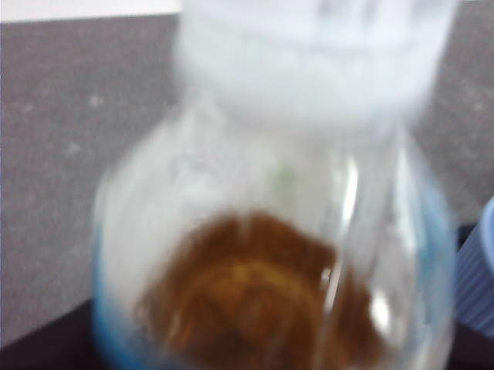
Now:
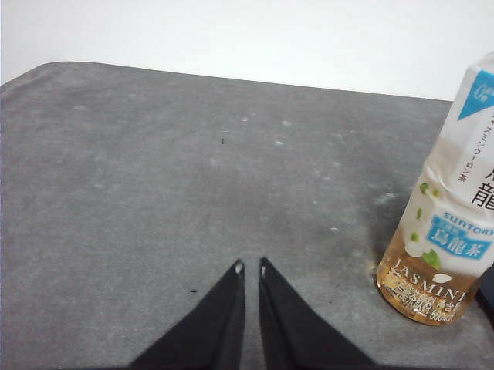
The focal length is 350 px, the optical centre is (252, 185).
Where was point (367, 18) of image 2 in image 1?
out of view
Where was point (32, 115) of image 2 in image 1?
out of view
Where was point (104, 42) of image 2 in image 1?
out of view
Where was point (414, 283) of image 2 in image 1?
out of view
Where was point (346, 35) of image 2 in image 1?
out of view
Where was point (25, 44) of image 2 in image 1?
out of view
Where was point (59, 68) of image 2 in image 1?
out of view
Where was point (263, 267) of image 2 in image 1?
on the gripper
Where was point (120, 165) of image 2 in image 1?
out of view
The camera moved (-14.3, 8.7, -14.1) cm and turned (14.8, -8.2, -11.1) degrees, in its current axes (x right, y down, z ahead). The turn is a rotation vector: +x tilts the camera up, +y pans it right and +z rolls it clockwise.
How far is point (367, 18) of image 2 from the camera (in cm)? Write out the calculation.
Match in image 1: out of view, so can't triangulate
Depth ≈ 63.7 cm
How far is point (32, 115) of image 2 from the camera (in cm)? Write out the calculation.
Match in image 1: out of view, so can't triangulate
Depth ≈ 46.5 cm
